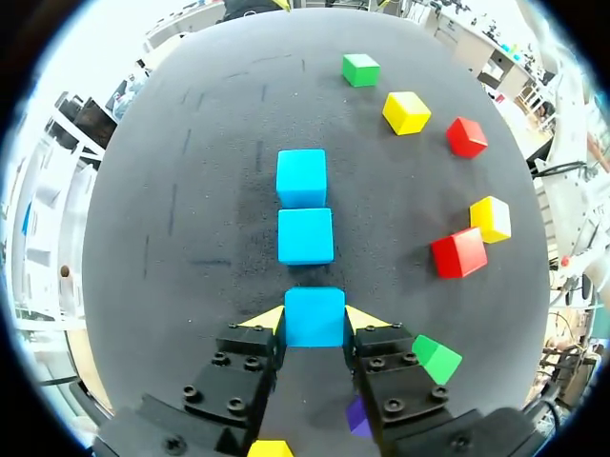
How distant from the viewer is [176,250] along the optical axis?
0.139m

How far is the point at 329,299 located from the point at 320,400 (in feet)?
0.311

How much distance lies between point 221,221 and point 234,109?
0.126 m

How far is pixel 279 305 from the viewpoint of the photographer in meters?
0.131

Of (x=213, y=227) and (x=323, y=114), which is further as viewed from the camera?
(x=323, y=114)

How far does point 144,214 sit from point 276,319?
173 mm

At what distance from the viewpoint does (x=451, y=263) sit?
0.116m

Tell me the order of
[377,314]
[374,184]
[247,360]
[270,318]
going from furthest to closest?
[374,184] > [377,314] > [270,318] > [247,360]

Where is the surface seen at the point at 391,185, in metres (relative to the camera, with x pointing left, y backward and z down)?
(-0.062, -0.149, -0.038)

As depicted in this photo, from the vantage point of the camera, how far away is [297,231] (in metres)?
0.111

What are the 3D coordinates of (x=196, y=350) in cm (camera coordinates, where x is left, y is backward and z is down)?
(9.5, -12.1, 9.5)

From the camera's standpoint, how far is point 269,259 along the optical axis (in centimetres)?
13.8

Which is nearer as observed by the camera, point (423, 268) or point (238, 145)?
point (423, 268)

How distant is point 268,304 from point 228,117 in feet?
0.595

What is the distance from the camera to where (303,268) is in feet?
0.447

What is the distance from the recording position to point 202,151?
0.522ft

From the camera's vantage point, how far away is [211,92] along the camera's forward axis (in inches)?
7.12

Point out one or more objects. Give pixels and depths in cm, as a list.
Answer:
- blue cube (315, 312): 9.6 cm
- green cube (437, 358): 9.2 cm
